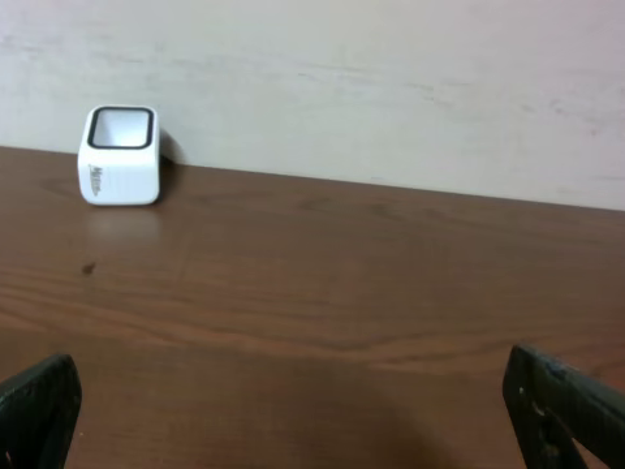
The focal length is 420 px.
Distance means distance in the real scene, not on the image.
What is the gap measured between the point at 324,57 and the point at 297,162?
0.469ft

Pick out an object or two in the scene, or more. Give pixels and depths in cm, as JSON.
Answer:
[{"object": "scanner", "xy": [119, 155], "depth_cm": 44.7}]

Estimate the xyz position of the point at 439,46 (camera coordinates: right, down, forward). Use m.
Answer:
(0.152, -0.226, 0.515)

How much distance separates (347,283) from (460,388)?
0.451 feet

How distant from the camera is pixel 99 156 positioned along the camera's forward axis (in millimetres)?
441

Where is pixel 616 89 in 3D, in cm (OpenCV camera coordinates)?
(37.6, -18.0, 54.5)

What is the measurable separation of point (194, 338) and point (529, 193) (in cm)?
51.8

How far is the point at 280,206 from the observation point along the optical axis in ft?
1.75

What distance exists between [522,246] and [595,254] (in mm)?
90

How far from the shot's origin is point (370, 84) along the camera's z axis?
0.54 meters

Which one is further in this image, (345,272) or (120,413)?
(345,272)

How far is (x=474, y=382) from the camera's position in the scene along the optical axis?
32.8cm

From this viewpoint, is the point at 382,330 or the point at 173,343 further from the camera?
the point at 382,330

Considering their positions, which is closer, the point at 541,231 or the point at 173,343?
the point at 173,343

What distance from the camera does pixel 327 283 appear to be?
1.343ft

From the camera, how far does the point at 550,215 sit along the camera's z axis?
61.0 cm

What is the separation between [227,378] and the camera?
29.8 centimetres

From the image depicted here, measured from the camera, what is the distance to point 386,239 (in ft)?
1.62
